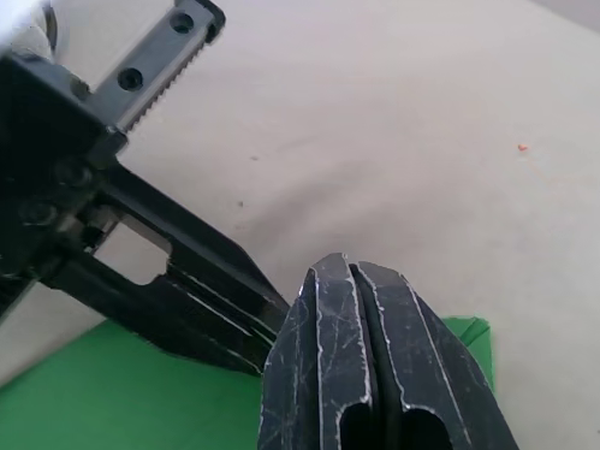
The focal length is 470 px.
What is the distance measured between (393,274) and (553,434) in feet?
0.26

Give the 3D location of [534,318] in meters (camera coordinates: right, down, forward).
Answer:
(0.073, 0.029, 0.143)

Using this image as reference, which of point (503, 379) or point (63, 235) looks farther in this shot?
point (503, 379)

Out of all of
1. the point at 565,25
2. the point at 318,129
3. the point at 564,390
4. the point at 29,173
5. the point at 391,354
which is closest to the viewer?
the point at 391,354

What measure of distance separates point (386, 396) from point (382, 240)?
0.11 m

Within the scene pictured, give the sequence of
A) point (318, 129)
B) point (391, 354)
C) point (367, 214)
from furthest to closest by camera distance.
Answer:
point (318, 129), point (367, 214), point (391, 354)

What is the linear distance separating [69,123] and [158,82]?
0.02 m

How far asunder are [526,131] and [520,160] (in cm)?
2.1

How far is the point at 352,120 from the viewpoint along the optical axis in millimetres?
216

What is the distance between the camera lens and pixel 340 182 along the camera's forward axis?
0.19 meters

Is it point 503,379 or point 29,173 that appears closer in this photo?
point 29,173

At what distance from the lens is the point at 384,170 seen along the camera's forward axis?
193mm

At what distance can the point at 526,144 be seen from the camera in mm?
196

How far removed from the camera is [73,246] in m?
0.12

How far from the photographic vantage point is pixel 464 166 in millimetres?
190

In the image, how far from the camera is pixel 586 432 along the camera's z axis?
121mm

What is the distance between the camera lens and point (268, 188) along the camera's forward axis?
19.1cm

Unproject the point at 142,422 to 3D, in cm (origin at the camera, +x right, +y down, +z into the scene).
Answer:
(-4.5, 5.6, 13.6)

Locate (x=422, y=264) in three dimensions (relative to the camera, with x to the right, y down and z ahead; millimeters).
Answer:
(42, 13, 160)

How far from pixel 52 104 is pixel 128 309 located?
2.06 inches

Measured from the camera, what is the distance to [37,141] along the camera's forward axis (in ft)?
0.32

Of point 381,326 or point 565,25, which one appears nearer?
point 381,326
